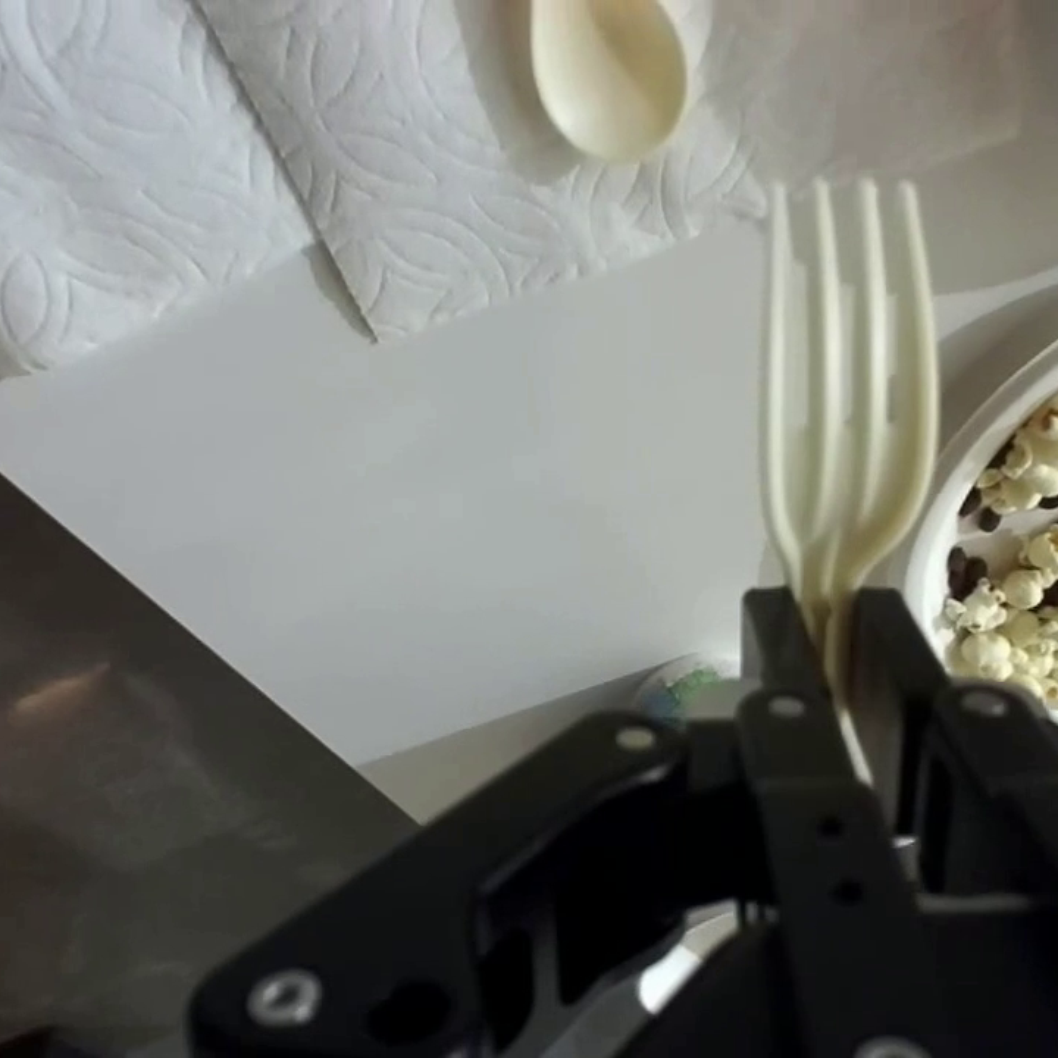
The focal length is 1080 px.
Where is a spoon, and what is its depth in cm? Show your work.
Pixel: (604, 41)
Edge pixels: (535, 80), (686, 80)
Size in the image = 686 - 535 = 151 px
True size: about 3.7 cm
Distance from the camera = focal length * true size / size in the image = 1080 * 3.7 / 151 = 26.5 cm
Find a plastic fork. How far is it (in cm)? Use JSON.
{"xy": [845, 472], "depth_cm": 16.6}
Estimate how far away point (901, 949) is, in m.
0.080
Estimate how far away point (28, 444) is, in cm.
31.0
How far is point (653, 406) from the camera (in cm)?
33.5
